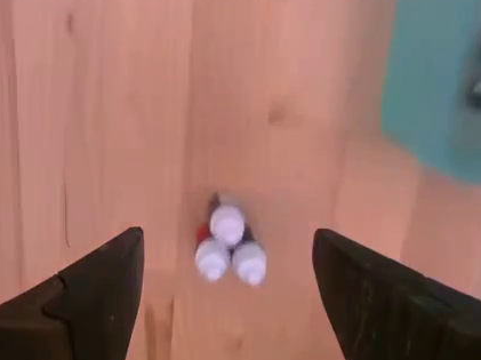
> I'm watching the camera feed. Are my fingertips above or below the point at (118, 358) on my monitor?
above
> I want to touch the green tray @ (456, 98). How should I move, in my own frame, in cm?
right: 13.4, then up: 3.2, then forward: 11.6
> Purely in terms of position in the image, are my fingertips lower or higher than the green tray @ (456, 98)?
lower
